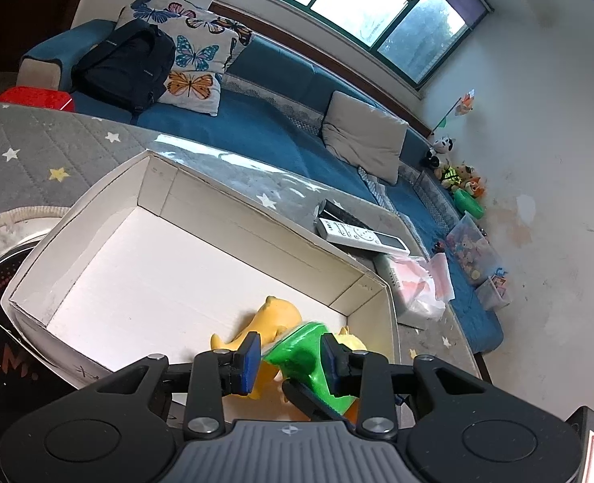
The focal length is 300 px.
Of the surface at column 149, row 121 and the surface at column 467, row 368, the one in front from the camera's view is the surface at column 467, row 368.
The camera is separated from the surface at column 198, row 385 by 0.07 metres.
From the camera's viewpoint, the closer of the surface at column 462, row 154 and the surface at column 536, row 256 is the surface at column 536, row 256.
